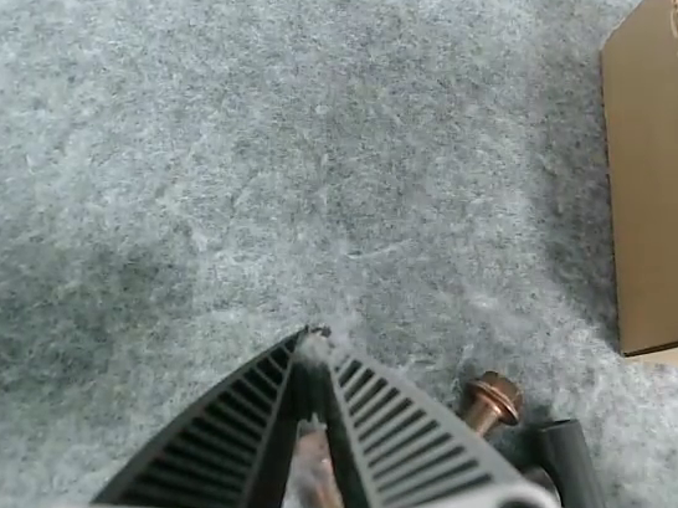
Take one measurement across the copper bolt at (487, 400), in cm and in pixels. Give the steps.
Real size ~ 1.8 cm
Endpoints: (470, 383), (512, 425)
Size in the image = sqrt((512 - 470)**2 + (425 - 383)**2) = 59 px
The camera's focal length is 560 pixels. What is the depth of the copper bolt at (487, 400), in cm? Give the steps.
Depth = focal length * real size / size in the image = 560 * 1.8 / 59 = 17.1 cm
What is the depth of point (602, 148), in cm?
24.5
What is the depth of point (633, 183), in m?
0.219
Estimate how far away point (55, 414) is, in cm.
16.4
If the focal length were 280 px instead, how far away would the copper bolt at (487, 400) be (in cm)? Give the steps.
Depth = focal length * real size / size in the image = 280 * 1.8 / 59 = 8.5 cm
